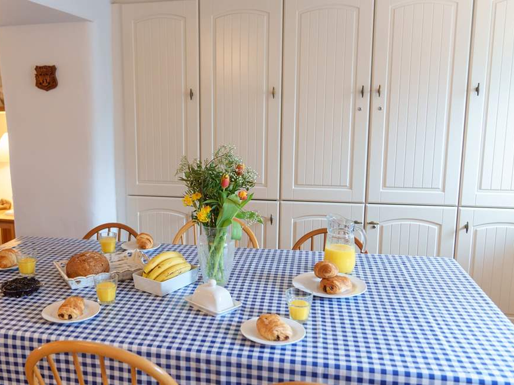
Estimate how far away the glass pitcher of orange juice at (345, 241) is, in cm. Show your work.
Opposite edges: (343, 217), (343, 273)
Actual size ≈ 21.4 cm
Size in the image = 273 − 217 = 56 px
Focal length ≈ 490 px
Distance from the camera = focal length × actual size ÷ size in the image = 490 × 21.4 ÷ 56 = 187.2 cm
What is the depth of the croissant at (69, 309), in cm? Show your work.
Opposite edges: (58, 308), (85, 308)
Actual size ≈ 8.0 cm
Size in the image = 85 − 58 = 27 px
Distance from the camera = focal length × actual size ÷ size in the image = 490 × 8.0 ÷ 27 = 145.2 cm
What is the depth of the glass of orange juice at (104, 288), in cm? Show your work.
Opposite edges: (106, 272), (106, 305)
Actual size ≈ 10.4 cm
Size in the image = 305 − 272 = 33 px
Distance from the camera = focal length × actual size ÷ size in the image = 490 × 10.4 ÷ 33 = 154.4 cm
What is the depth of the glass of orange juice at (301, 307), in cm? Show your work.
Opposite edges: (299, 289), (299, 322)
Actual size ≈ 9.9 cm
Size in the image = 322 − 289 = 33 px
Distance from the camera = focal length × actual size ÷ size in the image = 490 × 9.9 ÷ 33 = 147.0 cm
